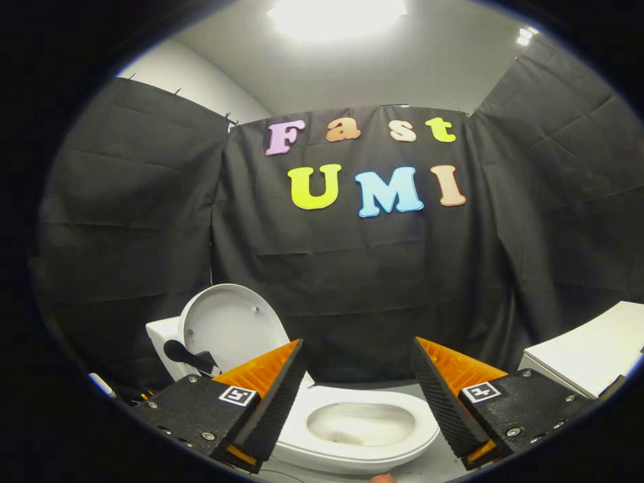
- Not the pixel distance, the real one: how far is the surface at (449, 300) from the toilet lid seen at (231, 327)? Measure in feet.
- They're about 3.4 ft apart.
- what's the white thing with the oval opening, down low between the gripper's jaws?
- it's a toilet bowl.
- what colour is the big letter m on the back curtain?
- light blue
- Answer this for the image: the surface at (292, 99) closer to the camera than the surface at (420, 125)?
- no
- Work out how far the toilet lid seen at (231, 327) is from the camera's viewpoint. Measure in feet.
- About 1.5 ft.
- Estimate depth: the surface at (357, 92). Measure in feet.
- It's about 7.7 ft away.
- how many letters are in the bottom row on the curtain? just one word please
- three
